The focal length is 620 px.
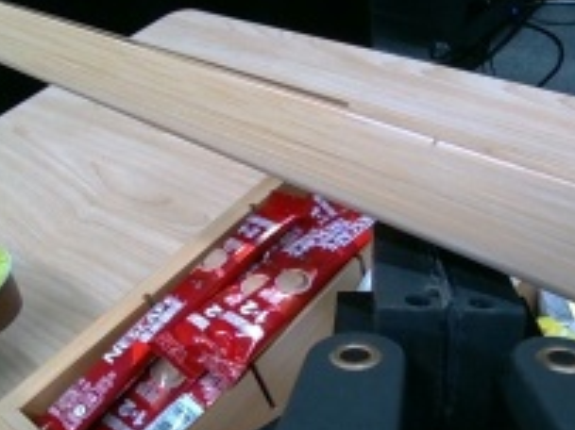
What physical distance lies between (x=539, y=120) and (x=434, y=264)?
15.24 inches

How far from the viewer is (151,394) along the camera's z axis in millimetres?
275

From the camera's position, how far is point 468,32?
163.0 centimetres

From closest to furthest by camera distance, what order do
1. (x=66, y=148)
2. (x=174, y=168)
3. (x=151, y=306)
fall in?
(x=151, y=306) → (x=174, y=168) → (x=66, y=148)

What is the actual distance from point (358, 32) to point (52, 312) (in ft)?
4.758

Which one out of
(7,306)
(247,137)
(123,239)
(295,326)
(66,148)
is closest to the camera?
(247,137)

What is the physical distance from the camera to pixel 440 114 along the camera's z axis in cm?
46.6

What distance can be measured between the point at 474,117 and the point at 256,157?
38.4 cm

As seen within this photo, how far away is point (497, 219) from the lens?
3.11 inches

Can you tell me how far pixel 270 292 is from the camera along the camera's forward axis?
0.867 feet

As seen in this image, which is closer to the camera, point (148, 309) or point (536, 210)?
point (536, 210)

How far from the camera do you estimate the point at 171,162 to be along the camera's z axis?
1.638ft

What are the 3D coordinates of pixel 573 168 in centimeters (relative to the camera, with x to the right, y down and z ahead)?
(19.1, -3.2, 39.0)

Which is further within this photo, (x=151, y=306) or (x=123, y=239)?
(x=123, y=239)

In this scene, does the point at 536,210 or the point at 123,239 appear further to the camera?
the point at 123,239

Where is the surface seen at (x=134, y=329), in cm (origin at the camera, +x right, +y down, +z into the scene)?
(-6.5, 5.0, 27.6)

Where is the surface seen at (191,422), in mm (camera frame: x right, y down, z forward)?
(-35, 78, 235)

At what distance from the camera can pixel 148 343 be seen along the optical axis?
0.866 feet

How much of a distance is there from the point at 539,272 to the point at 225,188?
39.2 cm

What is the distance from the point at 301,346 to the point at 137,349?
0.225 ft

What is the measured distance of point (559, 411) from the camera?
59 mm

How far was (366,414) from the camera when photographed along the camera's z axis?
0.061 m
